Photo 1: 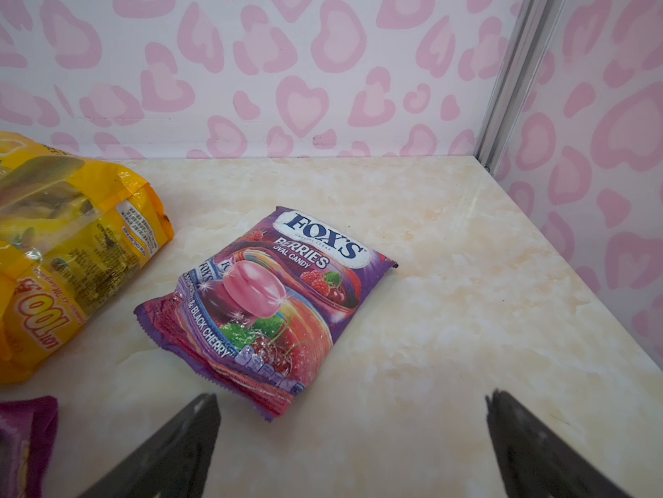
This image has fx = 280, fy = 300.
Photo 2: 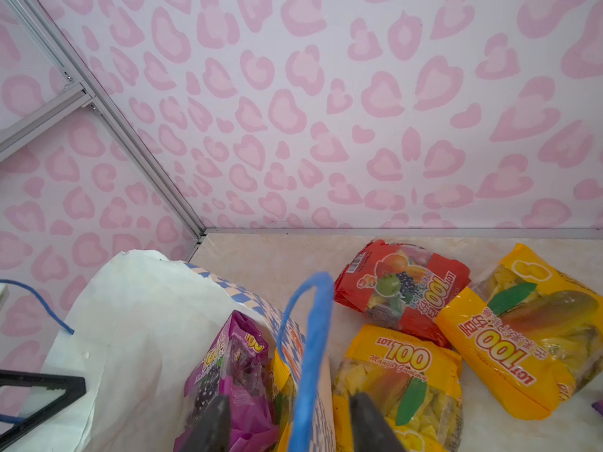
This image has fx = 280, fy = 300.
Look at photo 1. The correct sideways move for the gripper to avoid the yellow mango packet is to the right.
